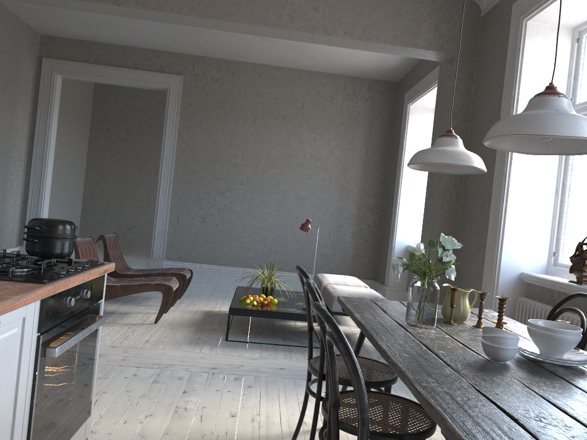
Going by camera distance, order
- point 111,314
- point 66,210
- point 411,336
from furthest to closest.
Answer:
point 66,210
point 111,314
point 411,336

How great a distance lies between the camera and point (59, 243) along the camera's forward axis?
6.62 feet

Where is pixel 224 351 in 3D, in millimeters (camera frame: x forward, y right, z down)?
(4165, -555, 1056)

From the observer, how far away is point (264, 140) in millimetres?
7610

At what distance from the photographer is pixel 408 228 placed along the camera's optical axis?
22.6 feet

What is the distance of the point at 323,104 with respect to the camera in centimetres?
765

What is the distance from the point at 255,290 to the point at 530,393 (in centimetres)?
431

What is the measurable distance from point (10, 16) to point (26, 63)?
26.6 inches

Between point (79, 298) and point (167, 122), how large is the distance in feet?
19.3

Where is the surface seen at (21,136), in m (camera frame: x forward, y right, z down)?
(7.18, -3.71, -1.14)

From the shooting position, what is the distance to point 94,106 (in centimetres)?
976

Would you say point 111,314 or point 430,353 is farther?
point 111,314

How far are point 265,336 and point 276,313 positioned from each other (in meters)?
0.39

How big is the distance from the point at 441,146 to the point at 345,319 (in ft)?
12.5

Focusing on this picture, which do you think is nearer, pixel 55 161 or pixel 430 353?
pixel 430 353

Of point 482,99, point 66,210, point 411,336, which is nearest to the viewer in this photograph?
point 411,336

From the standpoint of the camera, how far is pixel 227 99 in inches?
298

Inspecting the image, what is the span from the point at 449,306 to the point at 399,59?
4966mm

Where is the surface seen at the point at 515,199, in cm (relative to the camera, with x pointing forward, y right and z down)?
(378, 166, -15)

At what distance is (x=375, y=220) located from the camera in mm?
7726

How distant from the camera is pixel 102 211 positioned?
980 cm

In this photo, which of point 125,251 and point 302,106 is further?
point 125,251

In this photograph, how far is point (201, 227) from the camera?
7581mm
